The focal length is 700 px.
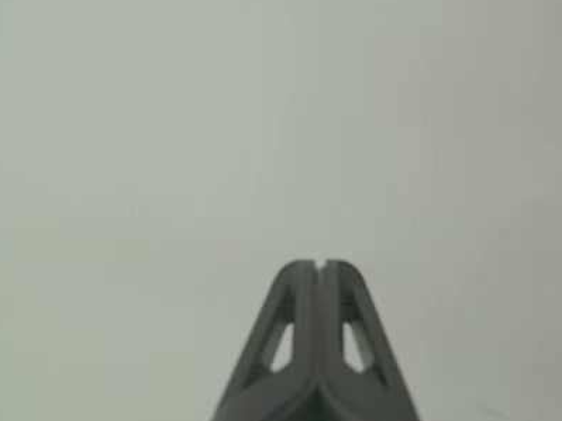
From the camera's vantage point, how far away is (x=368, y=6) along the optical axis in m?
0.59

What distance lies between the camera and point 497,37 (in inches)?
23.83

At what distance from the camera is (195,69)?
62.3 centimetres

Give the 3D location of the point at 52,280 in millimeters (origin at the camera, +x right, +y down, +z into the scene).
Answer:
(-237, 74, 734)

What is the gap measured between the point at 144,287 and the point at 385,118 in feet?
1.01

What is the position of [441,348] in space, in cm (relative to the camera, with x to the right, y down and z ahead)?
(18.4, 15.9, 77.7)

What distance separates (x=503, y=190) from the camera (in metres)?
0.68

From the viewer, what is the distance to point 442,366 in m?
0.79

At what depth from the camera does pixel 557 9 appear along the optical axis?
1.943 feet

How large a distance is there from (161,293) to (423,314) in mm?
286

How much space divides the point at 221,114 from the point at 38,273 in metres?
0.26

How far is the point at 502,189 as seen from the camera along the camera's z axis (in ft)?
2.23

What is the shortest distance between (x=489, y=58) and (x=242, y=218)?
281mm

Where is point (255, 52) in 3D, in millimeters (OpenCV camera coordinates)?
(-22, -139, 615)

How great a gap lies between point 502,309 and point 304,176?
10.83 inches

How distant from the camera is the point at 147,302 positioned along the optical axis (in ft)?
2.45

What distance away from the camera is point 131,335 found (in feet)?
2.52

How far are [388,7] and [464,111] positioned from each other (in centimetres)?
12.2
